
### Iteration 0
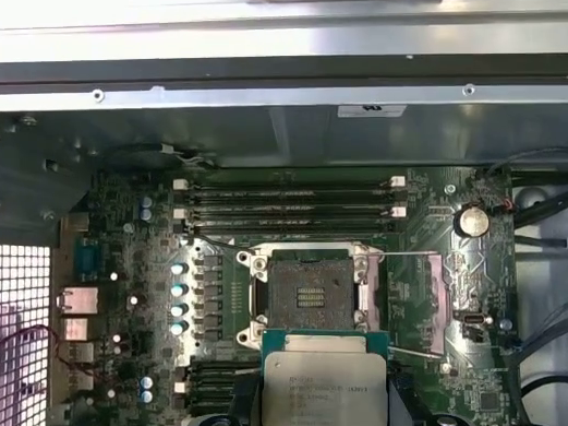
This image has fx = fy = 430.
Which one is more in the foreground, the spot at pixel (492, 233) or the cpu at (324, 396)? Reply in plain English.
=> The cpu at (324, 396) is closer to the camera.
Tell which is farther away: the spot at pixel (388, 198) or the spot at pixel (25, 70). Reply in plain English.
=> The spot at pixel (388, 198) lies farther out.

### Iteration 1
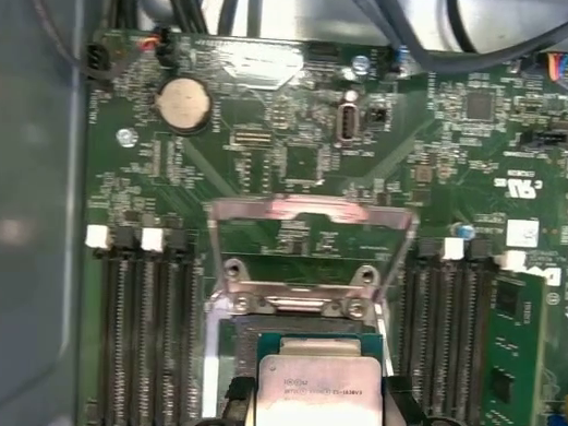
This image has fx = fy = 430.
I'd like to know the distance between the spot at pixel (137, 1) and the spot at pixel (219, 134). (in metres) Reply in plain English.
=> It's about 0.075 meters.
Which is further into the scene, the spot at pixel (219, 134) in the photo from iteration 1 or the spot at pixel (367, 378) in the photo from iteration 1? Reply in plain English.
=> Probably the spot at pixel (219, 134) in the photo from iteration 1.
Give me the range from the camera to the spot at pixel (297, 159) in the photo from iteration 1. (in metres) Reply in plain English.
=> It's roughly 0.181 meters from the lens.

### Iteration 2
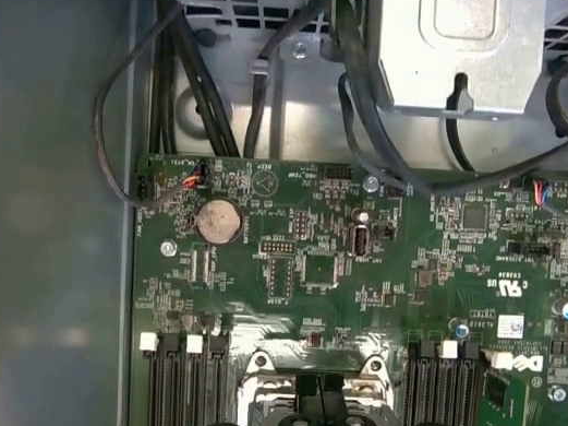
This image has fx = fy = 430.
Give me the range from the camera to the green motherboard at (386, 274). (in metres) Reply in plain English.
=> Roughly 0.207 meters from the viewpoint.

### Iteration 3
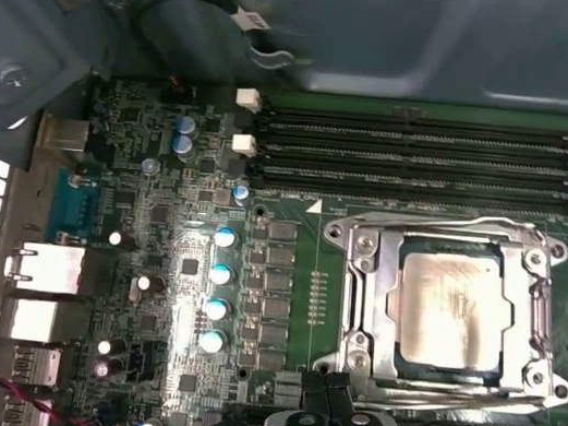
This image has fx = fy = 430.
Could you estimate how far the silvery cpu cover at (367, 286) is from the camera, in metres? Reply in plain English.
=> Depth: 0.172 meters.
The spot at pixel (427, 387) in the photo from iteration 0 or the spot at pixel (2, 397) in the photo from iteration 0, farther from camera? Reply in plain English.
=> The more distant is the spot at pixel (427, 387) in the photo from iteration 0.
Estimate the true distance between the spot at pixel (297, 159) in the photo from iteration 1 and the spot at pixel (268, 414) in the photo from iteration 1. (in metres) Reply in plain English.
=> roughly 0.098 meters
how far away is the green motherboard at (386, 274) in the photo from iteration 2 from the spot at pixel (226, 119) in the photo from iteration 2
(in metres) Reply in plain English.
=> Looks like 0.109 meters.
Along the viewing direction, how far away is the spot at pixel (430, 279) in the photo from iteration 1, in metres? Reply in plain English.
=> Depth: 0.178 meters.
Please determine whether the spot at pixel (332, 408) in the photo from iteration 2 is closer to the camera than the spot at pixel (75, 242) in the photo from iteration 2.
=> yes
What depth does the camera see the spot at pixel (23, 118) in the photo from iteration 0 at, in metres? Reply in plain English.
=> I'd estimate 0.194 meters.
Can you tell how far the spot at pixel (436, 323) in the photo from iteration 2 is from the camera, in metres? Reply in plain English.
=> Estimated at 0.208 meters.
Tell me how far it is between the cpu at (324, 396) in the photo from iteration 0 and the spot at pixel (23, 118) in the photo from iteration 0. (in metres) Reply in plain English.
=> approx 0.173 meters
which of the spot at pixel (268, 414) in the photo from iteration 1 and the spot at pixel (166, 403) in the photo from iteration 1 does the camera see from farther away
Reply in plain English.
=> Looks like the spot at pixel (166, 403) in the photo from iteration 1.
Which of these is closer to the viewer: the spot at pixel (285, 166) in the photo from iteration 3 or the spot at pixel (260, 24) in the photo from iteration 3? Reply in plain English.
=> Closer: the spot at pixel (260, 24) in the photo from iteration 3
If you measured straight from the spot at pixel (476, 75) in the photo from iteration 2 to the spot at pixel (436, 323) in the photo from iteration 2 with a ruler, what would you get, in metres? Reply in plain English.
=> My estimate is 0.127 meters.
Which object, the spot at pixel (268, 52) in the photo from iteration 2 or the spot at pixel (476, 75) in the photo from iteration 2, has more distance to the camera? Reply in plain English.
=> The spot at pixel (268, 52) in the photo from iteration 2 is more distant.
